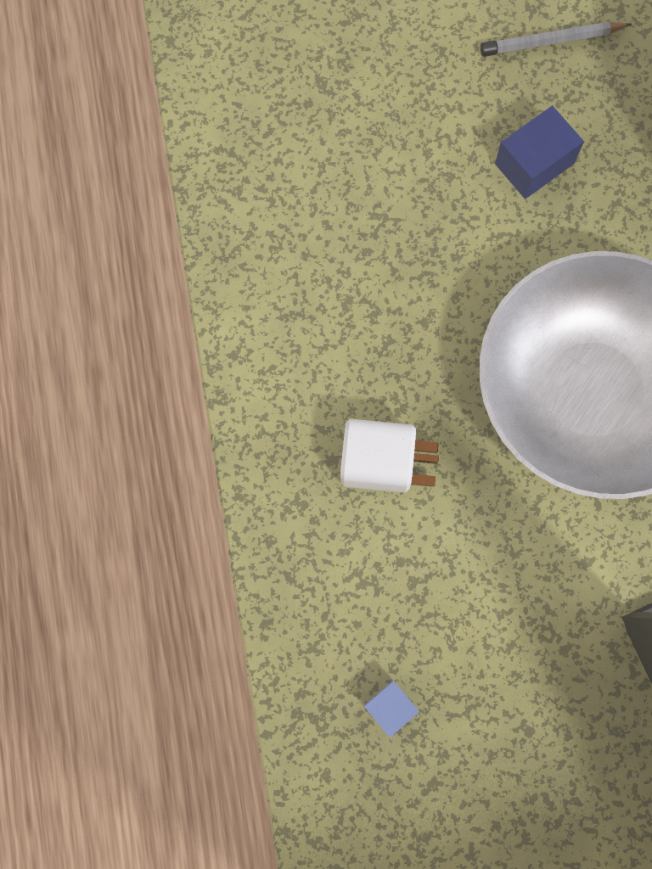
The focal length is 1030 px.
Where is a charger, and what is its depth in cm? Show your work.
Pixel: (384, 456)
Endpoints: (342, 452), (437, 461)
Size in pixels = √((437 − 342)² + (461 − 452)²) = 95 px
Physical size ≈ 6.0 cm
Distance from the camera = focal length × physical size / size in pixels = 1030 × 6.0 / 95 = 65.1 cm
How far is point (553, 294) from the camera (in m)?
0.671
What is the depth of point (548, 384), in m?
0.677
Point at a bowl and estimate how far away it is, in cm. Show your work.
Pixel: (576, 373)
Endpoints: (565, 256), (565, 489)
Size in pixels = 489 − 256 = 233 px
Physical size ≈ 14.8 cm
Distance from the camera = focal length × physical size / size in pixels = 1030 × 14.8 / 233 = 65.4 cm
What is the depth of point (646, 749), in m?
0.632
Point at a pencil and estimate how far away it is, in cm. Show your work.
Pixel: (550, 37)
Endpoints: (480, 50), (631, 24)
Size in pixels = √((631 − 480)² + (50 − 24)²) = 153 px
Physical size ≈ 10.8 cm
Distance from the camera = focal length × physical size / size in pixels = 1030 × 10.8 / 153 = 72.7 cm
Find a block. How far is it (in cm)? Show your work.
Pixel: (538, 152)
Endpoints: (505, 176), (571, 128)
Size in pixels = √((571 − 505)² + (176 − 128)²) = 82 px
Physical size ≈ 5.3 cm
Distance from the camera = focal length × physical size / size in pixels = 1030 × 5.3 / 82 = 66.6 cm
